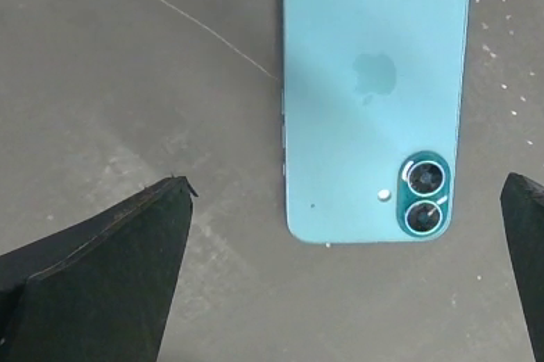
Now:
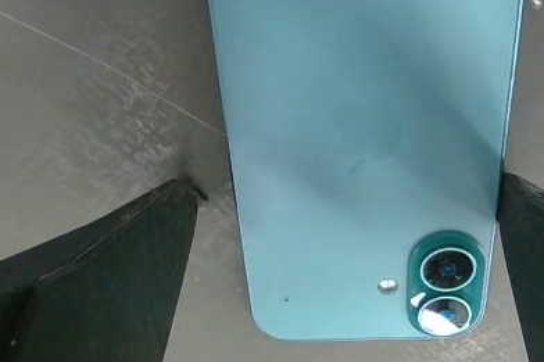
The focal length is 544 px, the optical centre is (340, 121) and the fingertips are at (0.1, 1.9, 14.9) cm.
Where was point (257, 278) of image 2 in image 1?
[292, 188]
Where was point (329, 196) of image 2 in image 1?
[347, 122]
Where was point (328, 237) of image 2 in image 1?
[345, 155]
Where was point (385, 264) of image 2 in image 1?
[382, 177]
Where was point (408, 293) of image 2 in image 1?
[398, 200]
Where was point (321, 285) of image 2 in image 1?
[338, 193]
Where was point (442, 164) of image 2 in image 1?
[421, 101]
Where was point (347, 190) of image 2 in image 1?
[359, 117]
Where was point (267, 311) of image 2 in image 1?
[297, 217]
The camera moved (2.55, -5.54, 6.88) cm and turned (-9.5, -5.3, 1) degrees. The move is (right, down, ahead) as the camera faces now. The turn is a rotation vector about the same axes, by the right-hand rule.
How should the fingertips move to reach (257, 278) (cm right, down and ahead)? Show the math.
Match in image 1: (292, 188)
Lens distortion: small
With the camera's turn undone = (292, 188) rotated by (9.5, 5.3, -1) degrees = (343, 98)
Parallax in y = 98 - 278 = -180 px
Pixels from centre = 98 - 121 = -23 px
Depth = (focal length * move down - pixels from centre * move ahead) / parallax = (544 * (-5.54) - (-23) * 6.88) / (-180) = (-3013.76 - (-158.24)) / (-180) = -2855.52 / (-180) = 15.9 cm
Right of the camera = (x - centre x) * depth / focal length = (257 - 340) * 15.9 / 544 = -2.4 cm
Down from the camera = (y - centre y) * depth / focal length = (278 - 121) * 15.9 / 544 = 4.6 cm
Offset = (right, down, depth) - fingertips = (-2.4, 4.6, 15.9) - (0.1, 1.9, 14.9) = (-2.5, 2.7, 1.0) cm
Between the fingers? no
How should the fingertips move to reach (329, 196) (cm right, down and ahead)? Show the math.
Match in image 1: (347, 122)
Lens distortion: small
With the camera's turn undone = (347, 122) rotated by (9.5, 5.3, -1) degrees = (397, 30)
Parallax in y = 30 - 196 = -166 px
Pixels from centre = 30 - 121 = -91 px
Depth = (focal length * move down - pixels from centre * move ahead) / parallax = (544 * (-5.54) - (-91) * 6.88) / (-166) = (-3013.76 - (-626.08)) / (-166) = -2387.68 / (-166) = 14.4 cm
Right of the camera = (x - centre x) * depth / focal length = (329 - 340) * 14.4 / 544 = -0.3 cm
Down from the camera = (y - centre y) * depth / focal length = (196 - 121) * 14.4 / 544 = 2.0 cm
Offset = (right, down, depth) - fingertips = (-0.3, 2.0, 14.4) - (0.1, 1.9, 14.9) = (-0.4, 0.1, -0.5) cm
Between the fingers? yes
